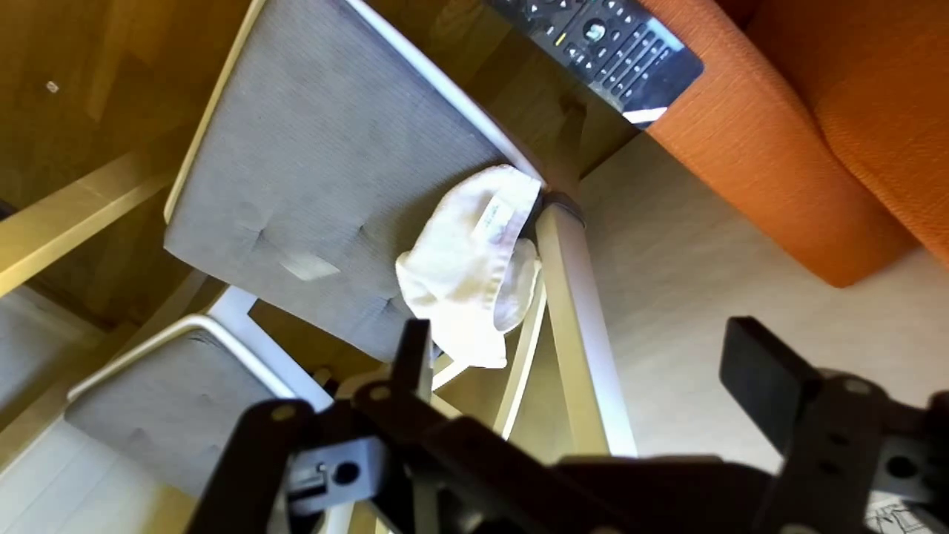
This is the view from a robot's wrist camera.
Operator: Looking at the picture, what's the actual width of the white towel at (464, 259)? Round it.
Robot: 6 inches
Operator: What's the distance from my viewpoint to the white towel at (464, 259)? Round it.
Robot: 24 inches
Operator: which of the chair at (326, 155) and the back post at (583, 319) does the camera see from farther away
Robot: the chair
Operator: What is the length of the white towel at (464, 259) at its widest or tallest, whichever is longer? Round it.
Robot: 9 inches
